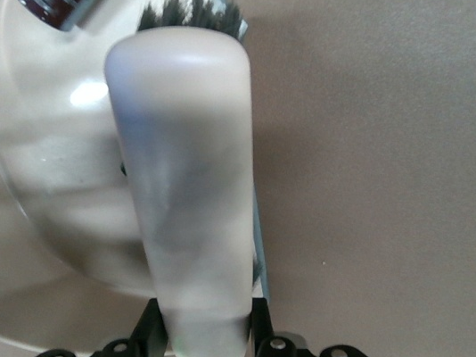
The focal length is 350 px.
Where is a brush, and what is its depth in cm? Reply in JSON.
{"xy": [177, 77], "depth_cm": 10.0}
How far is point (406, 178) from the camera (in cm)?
16.7
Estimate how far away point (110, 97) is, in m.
0.109
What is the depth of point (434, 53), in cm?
15.0
